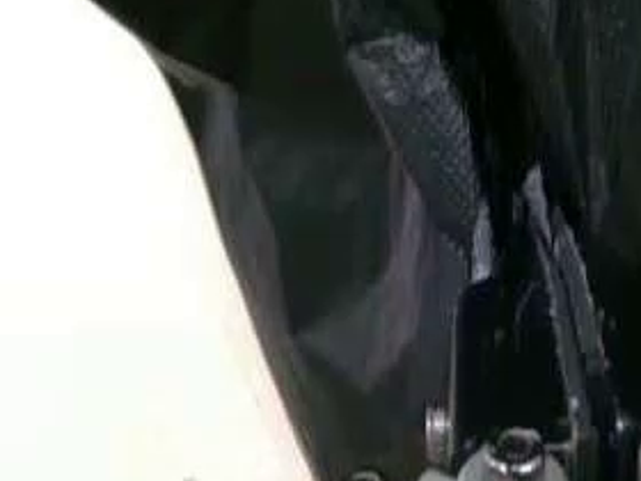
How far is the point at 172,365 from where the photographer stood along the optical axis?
1.144ft

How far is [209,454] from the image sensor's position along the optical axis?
361mm

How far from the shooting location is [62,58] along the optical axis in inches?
12.32

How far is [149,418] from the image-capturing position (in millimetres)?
371

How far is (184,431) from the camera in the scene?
36.3 centimetres

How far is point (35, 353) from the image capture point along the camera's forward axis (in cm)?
39.4

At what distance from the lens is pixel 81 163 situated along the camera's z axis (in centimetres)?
33.0

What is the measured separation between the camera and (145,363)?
358 millimetres

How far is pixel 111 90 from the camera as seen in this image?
30.7cm

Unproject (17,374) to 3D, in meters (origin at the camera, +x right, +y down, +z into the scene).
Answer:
(-0.148, 0.050, 0.409)
